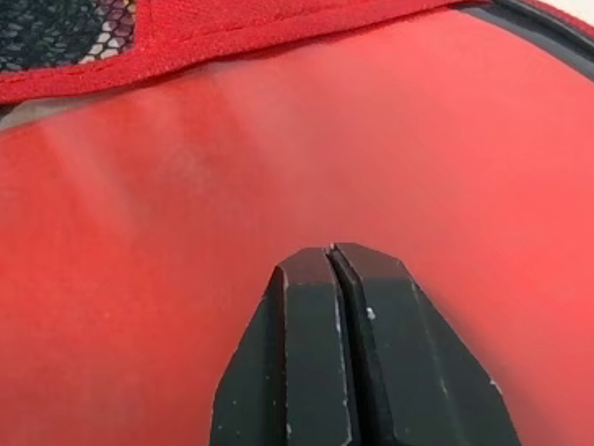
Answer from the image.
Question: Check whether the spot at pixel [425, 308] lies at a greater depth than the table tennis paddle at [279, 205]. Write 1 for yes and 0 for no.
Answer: 0

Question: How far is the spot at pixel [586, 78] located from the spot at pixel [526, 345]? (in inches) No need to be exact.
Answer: Roughly 2 inches in a straight line.

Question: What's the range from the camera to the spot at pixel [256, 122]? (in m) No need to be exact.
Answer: Around 0.12 meters.

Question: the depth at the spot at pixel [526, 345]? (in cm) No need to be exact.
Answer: It's 10 centimeters away.

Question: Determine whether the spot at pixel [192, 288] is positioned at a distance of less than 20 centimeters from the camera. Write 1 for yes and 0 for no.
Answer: 1

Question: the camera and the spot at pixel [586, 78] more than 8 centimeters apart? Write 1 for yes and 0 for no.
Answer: 1

